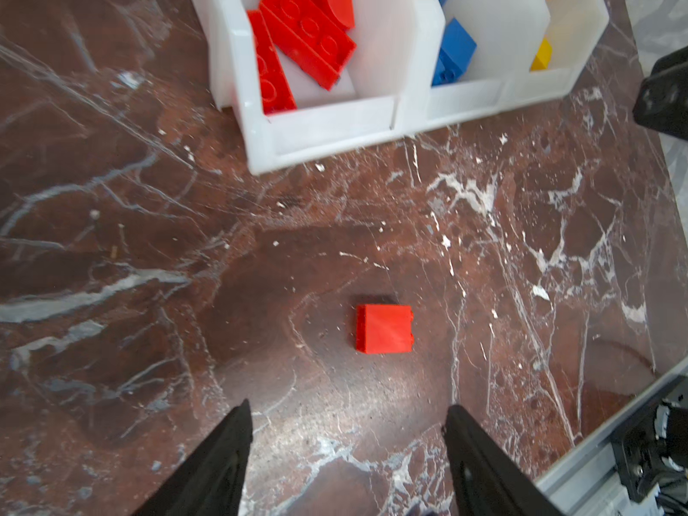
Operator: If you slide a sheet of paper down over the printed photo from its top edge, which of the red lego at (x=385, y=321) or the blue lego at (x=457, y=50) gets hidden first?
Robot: the blue lego
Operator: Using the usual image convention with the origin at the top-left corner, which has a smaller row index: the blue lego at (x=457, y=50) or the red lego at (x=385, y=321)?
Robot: the blue lego
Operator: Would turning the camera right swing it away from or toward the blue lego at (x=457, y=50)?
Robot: toward
